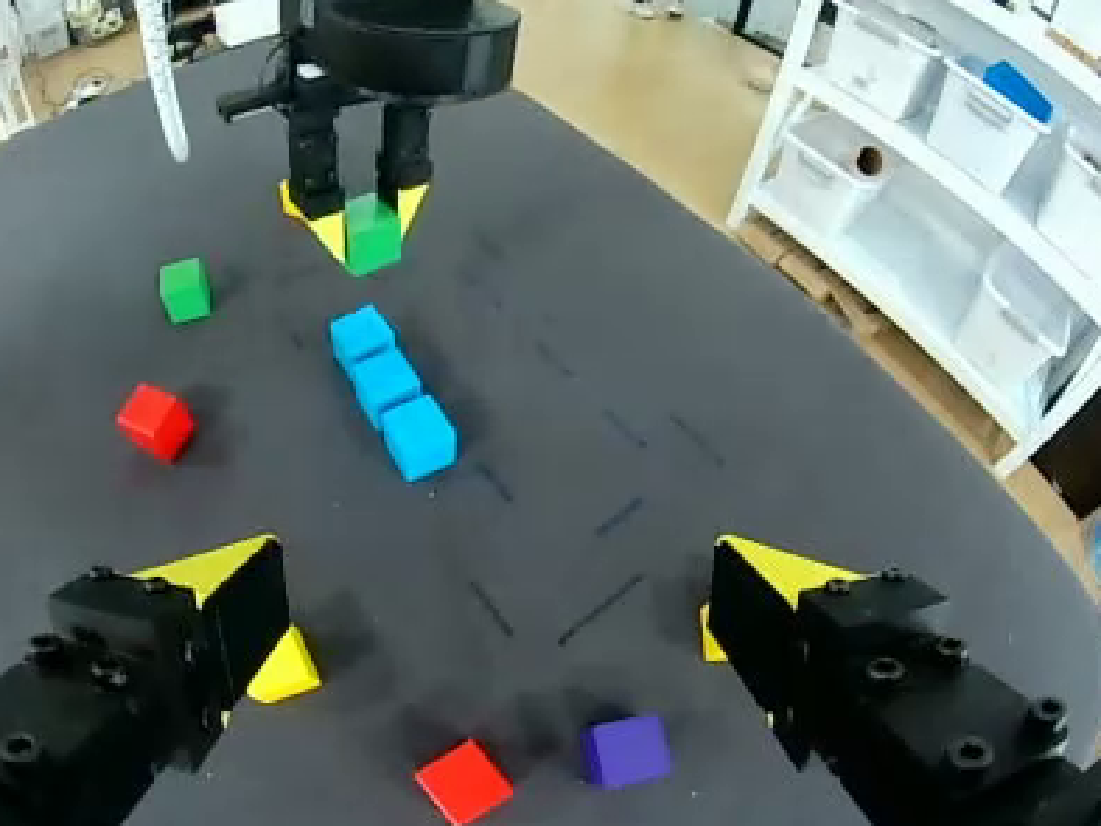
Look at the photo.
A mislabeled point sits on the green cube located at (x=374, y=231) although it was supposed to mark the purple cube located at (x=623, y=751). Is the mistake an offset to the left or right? left
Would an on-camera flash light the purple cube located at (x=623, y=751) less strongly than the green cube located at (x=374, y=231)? no
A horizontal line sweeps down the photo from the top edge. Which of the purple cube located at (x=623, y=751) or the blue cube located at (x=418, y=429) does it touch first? the blue cube
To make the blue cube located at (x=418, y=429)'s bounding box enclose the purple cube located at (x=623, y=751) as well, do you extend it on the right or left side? right
